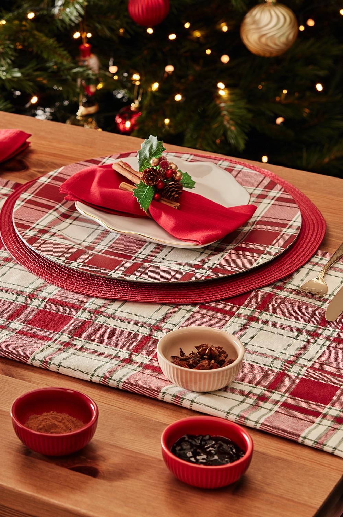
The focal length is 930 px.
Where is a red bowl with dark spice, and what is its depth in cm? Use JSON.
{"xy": [206, 471], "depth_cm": 76.1}
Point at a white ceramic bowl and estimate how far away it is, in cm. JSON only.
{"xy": [190, 344], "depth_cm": 89.6}
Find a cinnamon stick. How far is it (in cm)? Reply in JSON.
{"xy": [162, 200], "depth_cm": 111.1}
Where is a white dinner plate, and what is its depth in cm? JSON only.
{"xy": [203, 186], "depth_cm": 119.2}
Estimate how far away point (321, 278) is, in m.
1.016
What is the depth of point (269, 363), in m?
0.900
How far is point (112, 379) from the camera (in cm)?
87.6
